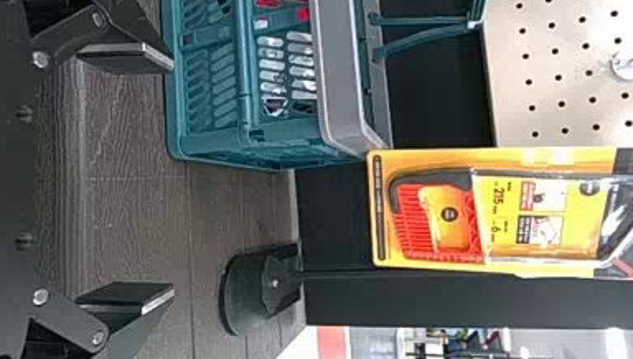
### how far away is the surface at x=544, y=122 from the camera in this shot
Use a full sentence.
The surface at x=544, y=122 appears at a camera distance of 370 mm.

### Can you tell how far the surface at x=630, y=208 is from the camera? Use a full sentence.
Along the camera's viewing axis, the surface at x=630, y=208 is 267 mm out.

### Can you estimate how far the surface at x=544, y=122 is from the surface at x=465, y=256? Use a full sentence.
distance from the surface at x=465, y=256 to the surface at x=544, y=122 is roughly 183 mm

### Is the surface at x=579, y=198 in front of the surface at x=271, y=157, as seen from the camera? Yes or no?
yes

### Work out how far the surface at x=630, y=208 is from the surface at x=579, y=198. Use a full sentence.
The surface at x=630, y=208 and the surface at x=579, y=198 are 37 mm apart.

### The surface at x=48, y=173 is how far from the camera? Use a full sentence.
Looking through the camera, the surface at x=48, y=173 is about 202 mm away.

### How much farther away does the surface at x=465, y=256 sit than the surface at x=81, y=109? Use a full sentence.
The depth of the surface at x=465, y=256 minus the depth of the surface at x=81, y=109 comes out to 98 mm.

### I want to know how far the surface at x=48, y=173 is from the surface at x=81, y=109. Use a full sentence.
distance from the surface at x=48, y=173 to the surface at x=81, y=109 is roughly 40 mm

